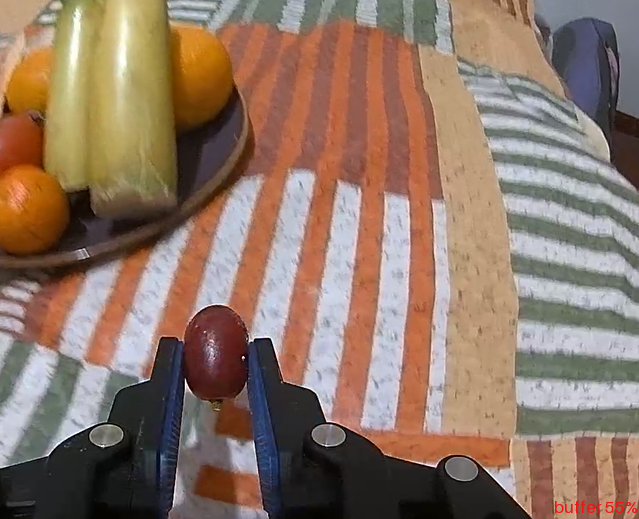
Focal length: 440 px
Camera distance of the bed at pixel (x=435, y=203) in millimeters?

208 mm

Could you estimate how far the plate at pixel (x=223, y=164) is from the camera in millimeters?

195 mm

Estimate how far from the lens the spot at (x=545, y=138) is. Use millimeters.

252 mm

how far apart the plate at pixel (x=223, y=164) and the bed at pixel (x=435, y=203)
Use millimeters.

104 mm

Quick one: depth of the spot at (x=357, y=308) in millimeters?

176 mm

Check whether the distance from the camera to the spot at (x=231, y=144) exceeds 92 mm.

Yep

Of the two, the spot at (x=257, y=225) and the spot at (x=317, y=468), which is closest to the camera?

The spot at (x=317, y=468)

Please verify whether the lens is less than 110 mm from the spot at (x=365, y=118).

Nope

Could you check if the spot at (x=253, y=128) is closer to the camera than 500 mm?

Yep

